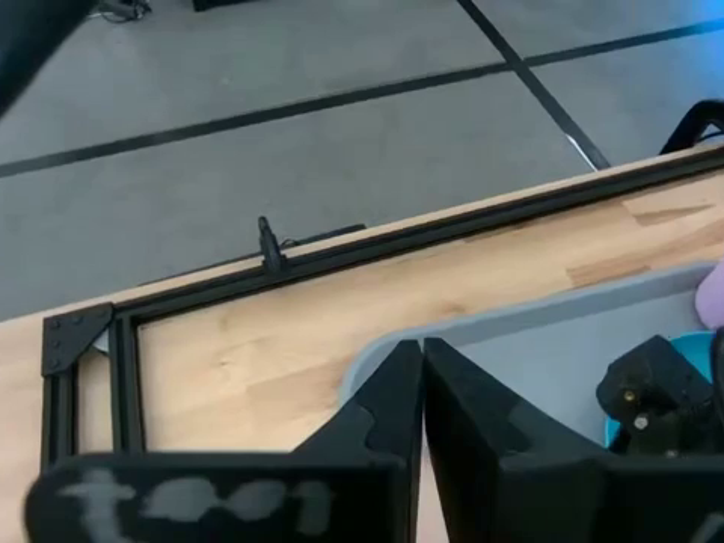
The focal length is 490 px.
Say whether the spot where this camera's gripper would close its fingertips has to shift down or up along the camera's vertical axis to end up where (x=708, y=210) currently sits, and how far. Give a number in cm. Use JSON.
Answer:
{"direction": "up", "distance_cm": 9.4}

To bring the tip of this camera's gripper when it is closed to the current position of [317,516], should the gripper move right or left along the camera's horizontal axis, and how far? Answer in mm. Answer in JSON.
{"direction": "left", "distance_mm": 18}

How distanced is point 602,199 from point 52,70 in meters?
2.445

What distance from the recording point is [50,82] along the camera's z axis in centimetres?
214.5

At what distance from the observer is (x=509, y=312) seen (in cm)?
46.3

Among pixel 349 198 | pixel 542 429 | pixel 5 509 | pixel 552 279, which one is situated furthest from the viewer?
pixel 349 198

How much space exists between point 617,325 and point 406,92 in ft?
5.977

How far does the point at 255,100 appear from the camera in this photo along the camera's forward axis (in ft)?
6.796

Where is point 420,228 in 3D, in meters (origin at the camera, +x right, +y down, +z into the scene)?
(0.064, -0.047, 0.532)

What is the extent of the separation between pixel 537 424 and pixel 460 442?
0.014m

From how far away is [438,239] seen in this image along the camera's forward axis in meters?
0.531

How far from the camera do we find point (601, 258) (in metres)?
0.525

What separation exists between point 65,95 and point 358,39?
130.5 centimetres

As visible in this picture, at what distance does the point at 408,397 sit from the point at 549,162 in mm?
1962

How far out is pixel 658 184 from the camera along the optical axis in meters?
0.588

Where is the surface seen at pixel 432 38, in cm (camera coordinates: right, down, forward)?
(34.2, -112.6, 235.0)

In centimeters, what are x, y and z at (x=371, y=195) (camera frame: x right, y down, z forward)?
(3.8, -27.2, 175.5)

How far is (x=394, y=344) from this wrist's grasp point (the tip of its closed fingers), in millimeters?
344

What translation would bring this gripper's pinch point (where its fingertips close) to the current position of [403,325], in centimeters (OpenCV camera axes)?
(2.7, 3.2, 36.9)

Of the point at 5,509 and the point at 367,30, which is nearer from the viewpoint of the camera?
the point at 5,509

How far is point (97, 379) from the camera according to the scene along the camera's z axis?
436 mm

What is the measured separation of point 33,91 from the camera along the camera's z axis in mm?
2111

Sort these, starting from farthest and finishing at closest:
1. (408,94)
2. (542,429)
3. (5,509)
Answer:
(408,94)
(5,509)
(542,429)

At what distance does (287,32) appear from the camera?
7.773 ft

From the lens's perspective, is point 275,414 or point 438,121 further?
point 438,121

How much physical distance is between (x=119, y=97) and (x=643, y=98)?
2.245m

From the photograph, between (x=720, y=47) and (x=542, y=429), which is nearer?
(x=542, y=429)
